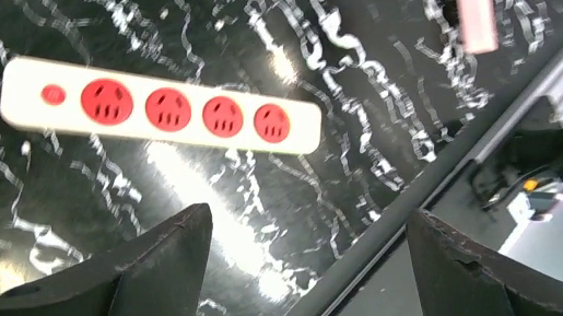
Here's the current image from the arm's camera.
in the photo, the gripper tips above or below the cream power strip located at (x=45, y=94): below
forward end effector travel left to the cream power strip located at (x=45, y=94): 0.148m
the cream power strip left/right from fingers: 0.191m left
